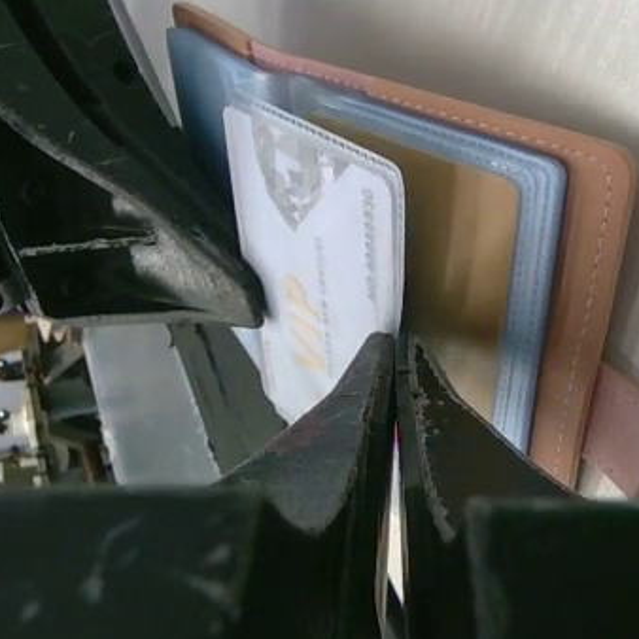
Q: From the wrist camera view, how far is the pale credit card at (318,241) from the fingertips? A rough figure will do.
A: ~3 centimeters.
